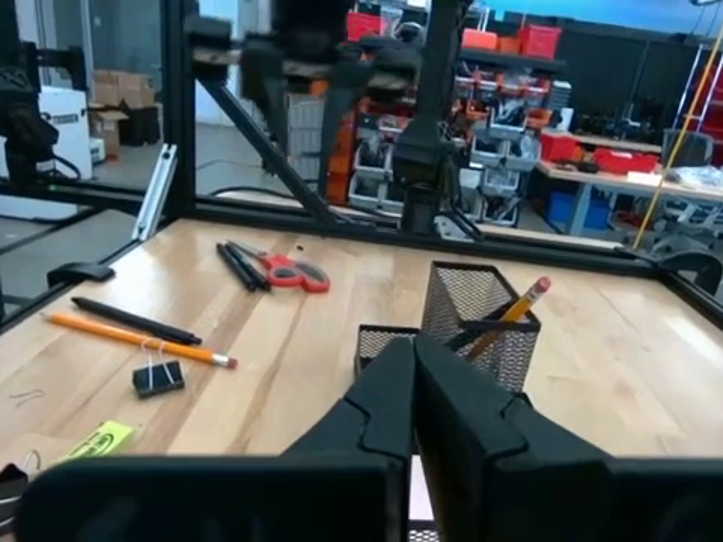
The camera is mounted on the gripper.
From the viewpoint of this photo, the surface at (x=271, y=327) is 45.5 cm away.
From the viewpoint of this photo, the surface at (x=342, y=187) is 227.1 cm away.
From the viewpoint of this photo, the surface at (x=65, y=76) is 298.8 cm away.
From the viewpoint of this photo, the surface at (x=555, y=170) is 203.5 cm away.
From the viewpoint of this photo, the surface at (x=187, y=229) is 66.8 cm away.
